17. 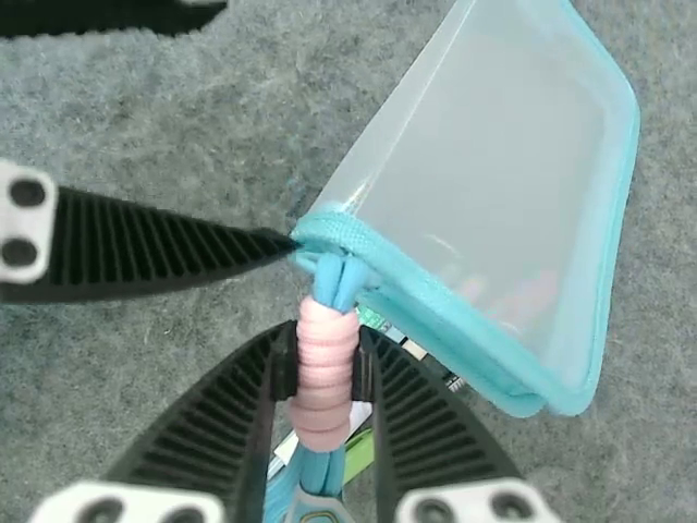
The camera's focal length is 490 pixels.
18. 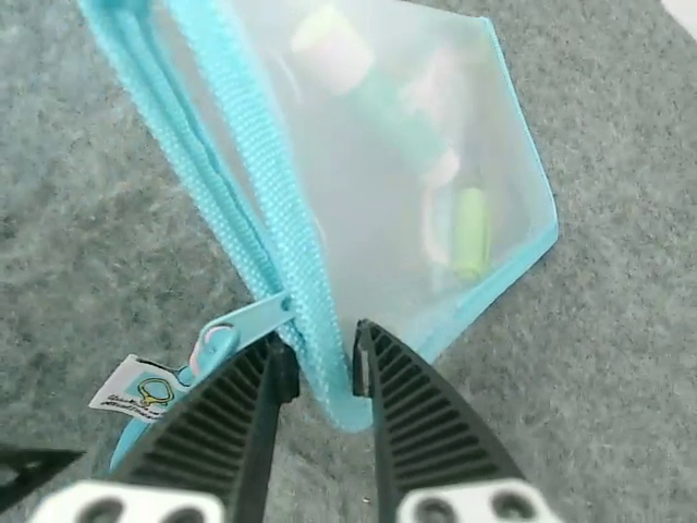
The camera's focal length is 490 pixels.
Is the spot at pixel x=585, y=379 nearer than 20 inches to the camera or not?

yes

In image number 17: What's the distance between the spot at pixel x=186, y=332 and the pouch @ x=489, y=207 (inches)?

6.5 inches

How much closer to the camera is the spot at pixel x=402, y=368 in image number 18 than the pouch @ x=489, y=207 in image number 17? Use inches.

5.3 inches

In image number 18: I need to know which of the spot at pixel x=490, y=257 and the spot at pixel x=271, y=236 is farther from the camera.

the spot at pixel x=490, y=257

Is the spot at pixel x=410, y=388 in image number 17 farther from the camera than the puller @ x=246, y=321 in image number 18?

no

